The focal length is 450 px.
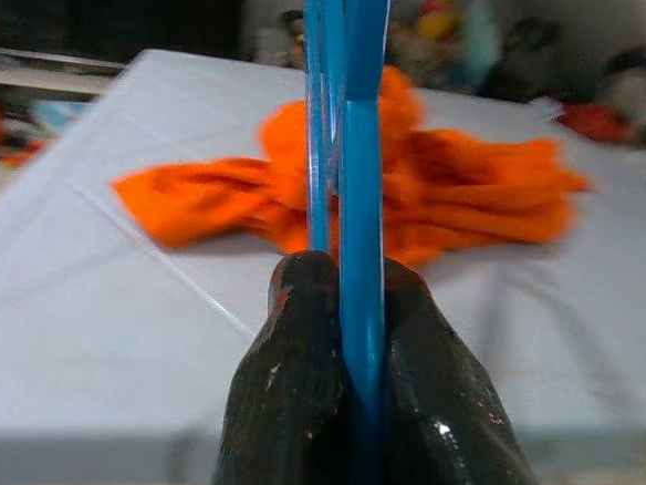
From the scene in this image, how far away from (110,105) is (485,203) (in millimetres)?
405

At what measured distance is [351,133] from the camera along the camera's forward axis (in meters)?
0.075

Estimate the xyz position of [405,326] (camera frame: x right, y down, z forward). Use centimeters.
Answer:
(1.2, 1.2, 6.7)

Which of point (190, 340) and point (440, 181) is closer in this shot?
point (190, 340)

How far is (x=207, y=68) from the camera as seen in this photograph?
2.468 feet

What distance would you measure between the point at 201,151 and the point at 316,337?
393 millimetres

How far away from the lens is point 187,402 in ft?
0.620

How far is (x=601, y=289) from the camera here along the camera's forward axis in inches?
14.06

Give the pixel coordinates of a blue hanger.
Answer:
(352, 146)

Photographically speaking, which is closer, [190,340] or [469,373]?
[469,373]

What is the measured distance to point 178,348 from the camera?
0.211m

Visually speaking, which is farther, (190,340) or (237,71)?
(237,71)

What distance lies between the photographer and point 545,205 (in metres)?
0.423

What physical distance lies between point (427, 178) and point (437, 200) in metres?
0.019

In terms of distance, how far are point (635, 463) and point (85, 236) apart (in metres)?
0.337

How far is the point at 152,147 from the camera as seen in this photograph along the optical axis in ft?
1.350

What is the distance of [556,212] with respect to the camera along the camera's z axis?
42.7 centimetres

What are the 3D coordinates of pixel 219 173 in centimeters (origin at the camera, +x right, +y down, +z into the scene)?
(-7.1, -4.7, 30.5)
